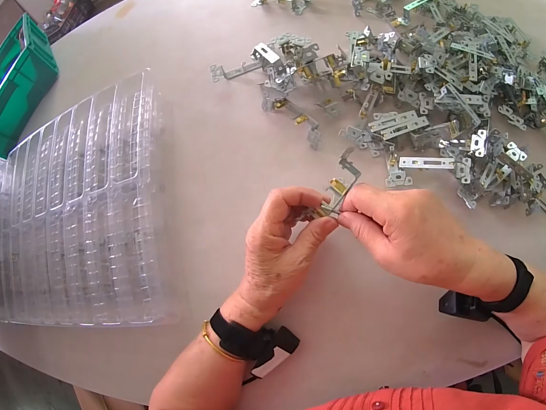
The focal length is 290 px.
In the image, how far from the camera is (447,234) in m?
0.22

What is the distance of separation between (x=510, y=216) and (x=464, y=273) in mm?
193

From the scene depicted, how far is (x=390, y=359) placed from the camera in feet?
1.03

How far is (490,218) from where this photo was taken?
31.5 cm

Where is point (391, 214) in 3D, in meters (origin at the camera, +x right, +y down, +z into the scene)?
(0.097, 0.008, 0.228)

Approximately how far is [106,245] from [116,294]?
0.224 feet

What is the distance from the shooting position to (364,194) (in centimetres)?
25.3

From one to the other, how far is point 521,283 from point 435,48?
1.046 ft

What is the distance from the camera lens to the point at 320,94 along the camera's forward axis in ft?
1.28

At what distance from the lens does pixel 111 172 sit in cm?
37.4

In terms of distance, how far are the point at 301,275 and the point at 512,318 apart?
244 mm

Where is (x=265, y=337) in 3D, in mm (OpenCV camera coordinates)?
(-14, 151, 314)

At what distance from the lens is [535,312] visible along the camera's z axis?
19.8 cm

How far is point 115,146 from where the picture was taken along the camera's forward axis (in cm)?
37.9

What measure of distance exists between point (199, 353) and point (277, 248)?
6.13 inches

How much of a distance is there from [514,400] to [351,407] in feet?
0.55

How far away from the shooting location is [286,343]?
312mm

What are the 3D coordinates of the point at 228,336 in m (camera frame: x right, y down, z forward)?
(-0.053, 0.141, 0.294)
